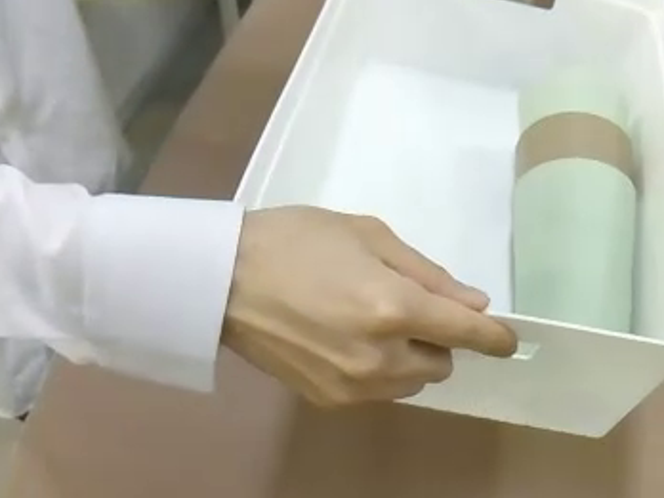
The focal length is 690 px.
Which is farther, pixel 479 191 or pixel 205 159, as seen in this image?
pixel 205 159

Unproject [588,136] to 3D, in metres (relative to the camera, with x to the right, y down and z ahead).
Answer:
(0.177, -0.082, 0.458)

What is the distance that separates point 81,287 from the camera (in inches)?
11.77

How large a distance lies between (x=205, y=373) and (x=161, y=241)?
0.208 feet

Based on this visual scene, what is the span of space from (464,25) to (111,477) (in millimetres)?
484

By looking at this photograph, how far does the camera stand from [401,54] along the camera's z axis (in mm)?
617

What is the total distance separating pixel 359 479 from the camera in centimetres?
50.3

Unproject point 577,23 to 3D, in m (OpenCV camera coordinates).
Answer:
(0.208, -0.202, 0.558)

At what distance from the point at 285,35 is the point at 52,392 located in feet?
1.862

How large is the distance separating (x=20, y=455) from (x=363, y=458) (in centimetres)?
29.7

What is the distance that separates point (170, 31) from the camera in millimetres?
2507

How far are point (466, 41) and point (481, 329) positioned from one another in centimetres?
37.8

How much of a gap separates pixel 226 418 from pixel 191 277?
290mm

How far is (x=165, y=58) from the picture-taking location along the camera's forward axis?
2491mm

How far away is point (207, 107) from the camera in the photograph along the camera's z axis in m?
0.824

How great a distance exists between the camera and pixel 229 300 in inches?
11.46

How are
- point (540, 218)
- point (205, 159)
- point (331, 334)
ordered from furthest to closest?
1. point (205, 159)
2. point (540, 218)
3. point (331, 334)

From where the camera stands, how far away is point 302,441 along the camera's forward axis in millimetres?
528

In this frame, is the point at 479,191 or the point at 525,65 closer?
the point at 479,191

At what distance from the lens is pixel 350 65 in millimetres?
555

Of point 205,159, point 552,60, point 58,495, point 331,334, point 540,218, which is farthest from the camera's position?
point 205,159

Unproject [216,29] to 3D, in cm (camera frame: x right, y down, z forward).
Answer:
(-46.9, -88.6, 267.8)

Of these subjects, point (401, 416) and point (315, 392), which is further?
point (401, 416)
